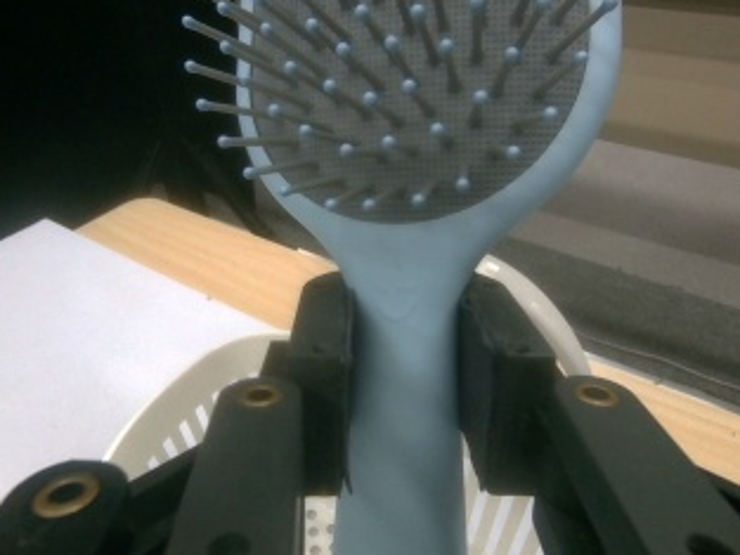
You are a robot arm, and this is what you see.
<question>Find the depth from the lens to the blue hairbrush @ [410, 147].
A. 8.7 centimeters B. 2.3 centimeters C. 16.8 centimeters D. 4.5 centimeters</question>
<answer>A. 8.7 centimeters</answer>
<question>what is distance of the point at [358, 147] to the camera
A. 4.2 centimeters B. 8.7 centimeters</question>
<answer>B. 8.7 centimeters</answer>
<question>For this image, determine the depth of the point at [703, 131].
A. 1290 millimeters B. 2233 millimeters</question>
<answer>A. 1290 millimeters</answer>
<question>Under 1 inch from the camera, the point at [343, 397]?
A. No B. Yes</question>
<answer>A. No</answer>
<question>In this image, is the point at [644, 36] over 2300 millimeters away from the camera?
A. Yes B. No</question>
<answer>B. No</answer>
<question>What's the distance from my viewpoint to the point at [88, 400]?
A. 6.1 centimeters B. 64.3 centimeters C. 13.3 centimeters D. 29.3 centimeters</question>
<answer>D. 29.3 centimeters</answer>
